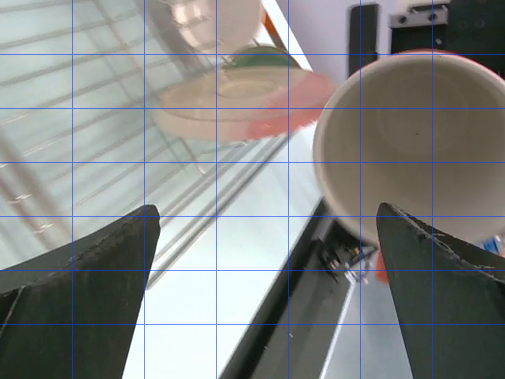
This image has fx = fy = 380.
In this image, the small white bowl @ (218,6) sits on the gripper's left.
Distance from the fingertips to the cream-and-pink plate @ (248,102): 24.5 centimeters.
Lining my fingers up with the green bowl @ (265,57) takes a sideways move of 0.5 centimeters left.
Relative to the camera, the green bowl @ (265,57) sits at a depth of 50.1 centimeters.
